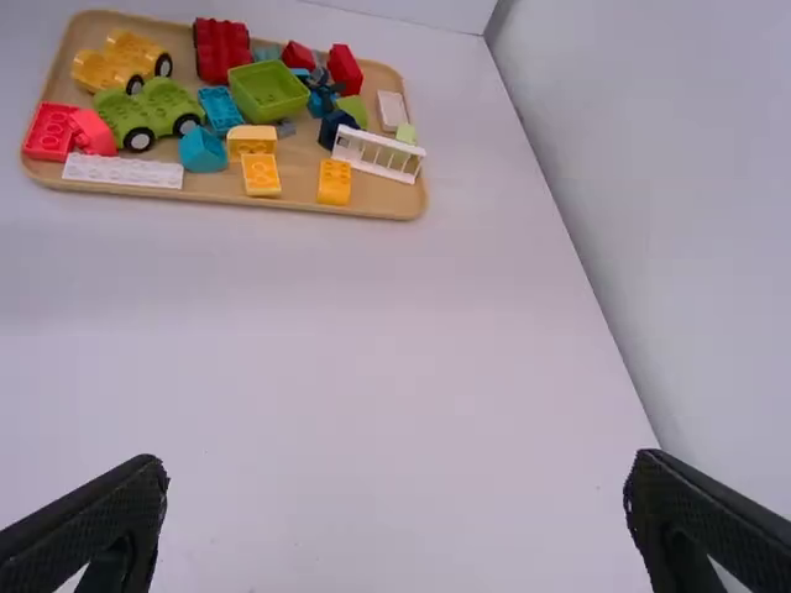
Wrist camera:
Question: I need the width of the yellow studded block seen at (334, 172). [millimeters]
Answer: 32 mm

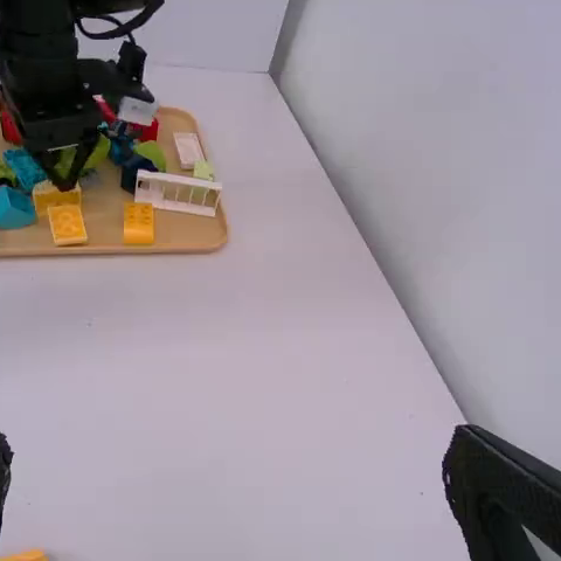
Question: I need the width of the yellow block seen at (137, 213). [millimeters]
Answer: 31 mm

